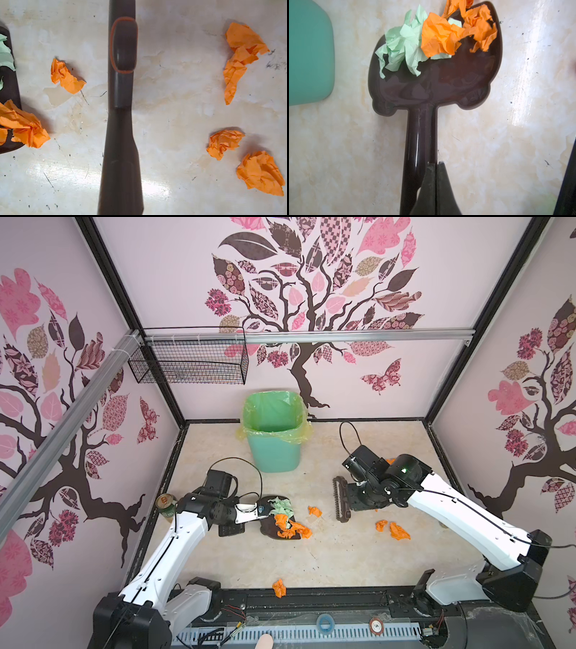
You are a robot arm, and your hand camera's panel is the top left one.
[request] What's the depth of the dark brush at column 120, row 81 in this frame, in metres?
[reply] Depth: 0.134 metres.
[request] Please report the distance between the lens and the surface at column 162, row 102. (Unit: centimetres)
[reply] The camera is 29.3 centimetres from the surface at column 162, row 102.
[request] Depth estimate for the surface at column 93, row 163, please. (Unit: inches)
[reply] 11.6 inches or so.
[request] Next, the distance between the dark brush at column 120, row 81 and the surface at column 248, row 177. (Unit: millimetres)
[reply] I'd say 237 millimetres.
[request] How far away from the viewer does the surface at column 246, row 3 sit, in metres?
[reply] 0.290 metres from the camera.
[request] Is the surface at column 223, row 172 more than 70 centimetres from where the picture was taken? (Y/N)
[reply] N
